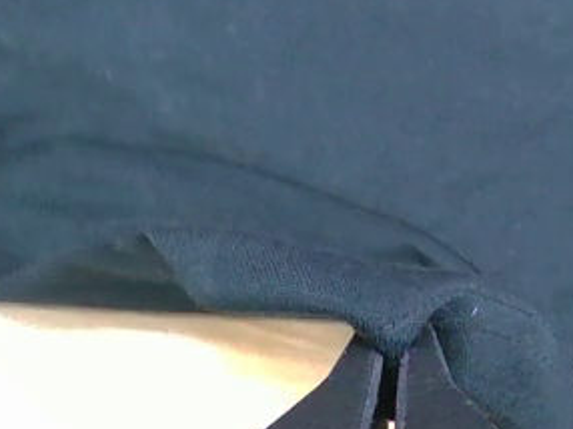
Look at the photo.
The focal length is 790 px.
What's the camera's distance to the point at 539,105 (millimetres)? Somewhere near 245 millimetres.
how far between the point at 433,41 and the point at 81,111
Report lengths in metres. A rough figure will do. Somewhere around 0.11 metres.
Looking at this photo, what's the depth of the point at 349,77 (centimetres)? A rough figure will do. Looks like 24 centimetres.
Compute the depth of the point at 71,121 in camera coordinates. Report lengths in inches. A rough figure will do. Roughly 9 inches from the viewpoint.
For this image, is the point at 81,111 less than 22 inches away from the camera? yes
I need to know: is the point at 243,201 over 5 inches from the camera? yes
